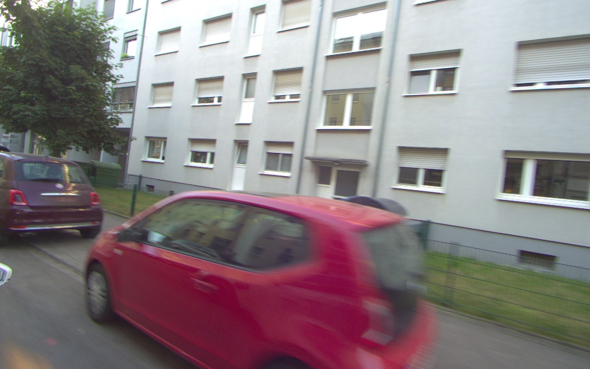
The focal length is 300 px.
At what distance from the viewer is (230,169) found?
1332 centimetres

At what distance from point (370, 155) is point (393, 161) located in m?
0.79

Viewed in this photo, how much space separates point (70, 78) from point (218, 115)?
554cm

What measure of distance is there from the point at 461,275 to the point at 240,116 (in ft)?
34.4

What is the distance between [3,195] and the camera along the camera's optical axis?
4.80 m

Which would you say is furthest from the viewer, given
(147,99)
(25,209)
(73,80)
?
(147,99)

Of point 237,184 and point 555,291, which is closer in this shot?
point 555,291

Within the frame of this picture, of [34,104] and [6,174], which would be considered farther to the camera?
[34,104]

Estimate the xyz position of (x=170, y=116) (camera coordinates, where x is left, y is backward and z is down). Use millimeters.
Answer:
(6522, -15663, -3807)

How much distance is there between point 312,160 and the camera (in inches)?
431

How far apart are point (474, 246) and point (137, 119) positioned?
681 inches

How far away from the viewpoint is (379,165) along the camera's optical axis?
9.87 meters

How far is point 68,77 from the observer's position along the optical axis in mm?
12192

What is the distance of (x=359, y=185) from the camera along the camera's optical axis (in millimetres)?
10247

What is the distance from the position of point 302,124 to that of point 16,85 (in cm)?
1045

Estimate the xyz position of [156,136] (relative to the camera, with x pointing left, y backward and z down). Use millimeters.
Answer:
(7451, -16152, -2888)

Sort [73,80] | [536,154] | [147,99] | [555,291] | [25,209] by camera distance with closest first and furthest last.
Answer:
[25,209] → [555,291] → [536,154] → [73,80] → [147,99]

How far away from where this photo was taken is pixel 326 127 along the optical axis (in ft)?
36.8

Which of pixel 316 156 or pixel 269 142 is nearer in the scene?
pixel 316 156

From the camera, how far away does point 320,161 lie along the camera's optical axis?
11.0 m

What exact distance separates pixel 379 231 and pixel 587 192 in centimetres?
1075

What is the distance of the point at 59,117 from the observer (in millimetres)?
11112

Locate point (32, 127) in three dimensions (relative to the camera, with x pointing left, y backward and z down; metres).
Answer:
(9.76, -11.23, -2.31)
